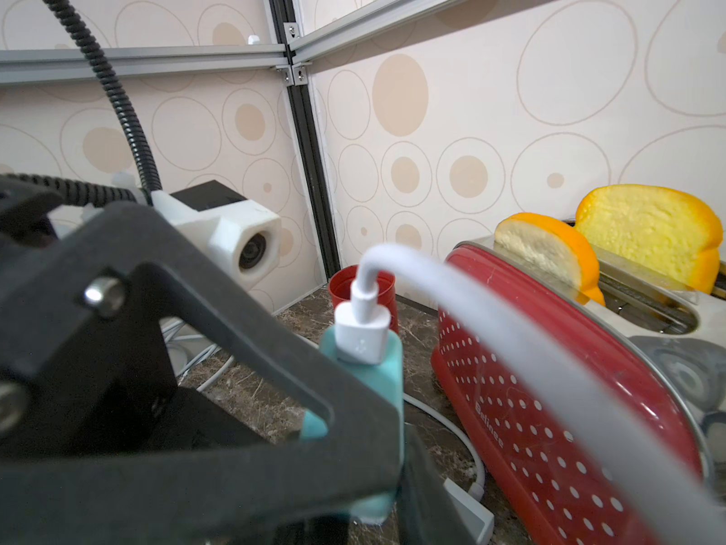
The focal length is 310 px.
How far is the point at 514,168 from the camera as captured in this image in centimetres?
40.8

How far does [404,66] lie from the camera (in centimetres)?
44.8

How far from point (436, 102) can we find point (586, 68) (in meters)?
0.174

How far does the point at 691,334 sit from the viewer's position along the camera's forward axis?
0.175m

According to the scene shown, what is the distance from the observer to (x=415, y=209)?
540mm

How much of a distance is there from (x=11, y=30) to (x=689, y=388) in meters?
0.673

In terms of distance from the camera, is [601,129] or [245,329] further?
[601,129]

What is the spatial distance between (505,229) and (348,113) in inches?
15.55

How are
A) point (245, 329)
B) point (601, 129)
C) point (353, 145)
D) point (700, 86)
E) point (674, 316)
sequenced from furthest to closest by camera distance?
point (353, 145)
point (601, 129)
point (700, 86)
point (674, 316)
point (245, 329)

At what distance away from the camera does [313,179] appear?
646 mm

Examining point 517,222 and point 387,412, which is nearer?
point 387,412

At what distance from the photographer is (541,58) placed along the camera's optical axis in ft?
1.122

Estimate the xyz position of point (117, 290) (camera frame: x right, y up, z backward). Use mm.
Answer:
(-48, -3, -58)

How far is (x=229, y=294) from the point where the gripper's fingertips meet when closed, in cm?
5.9

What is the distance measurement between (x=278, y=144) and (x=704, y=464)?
0.643m

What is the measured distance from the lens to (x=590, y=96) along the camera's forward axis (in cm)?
32.9

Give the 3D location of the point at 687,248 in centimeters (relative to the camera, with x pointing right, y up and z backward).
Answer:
(22.8, 1.6, -22.4)

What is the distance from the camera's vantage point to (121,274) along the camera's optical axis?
58 millimetres

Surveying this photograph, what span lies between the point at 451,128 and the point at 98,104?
49.1 cm

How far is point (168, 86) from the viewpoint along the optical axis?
451mm

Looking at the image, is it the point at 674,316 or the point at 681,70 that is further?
the point at 681,70

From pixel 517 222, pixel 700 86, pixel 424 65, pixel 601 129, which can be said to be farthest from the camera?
pixel 424 65

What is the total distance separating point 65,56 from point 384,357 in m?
0.521

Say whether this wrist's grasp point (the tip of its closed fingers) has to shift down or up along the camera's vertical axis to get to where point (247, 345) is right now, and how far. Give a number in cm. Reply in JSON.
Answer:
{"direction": "up", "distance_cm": 3.5}

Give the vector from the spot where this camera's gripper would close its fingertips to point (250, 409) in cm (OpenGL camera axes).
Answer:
(-15.2, -12.6, -31.8)

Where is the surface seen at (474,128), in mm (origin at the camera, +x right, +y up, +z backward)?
(151, 182, -421)

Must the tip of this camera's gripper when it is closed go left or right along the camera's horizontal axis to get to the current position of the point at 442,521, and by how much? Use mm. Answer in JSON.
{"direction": "right", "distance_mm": 19}
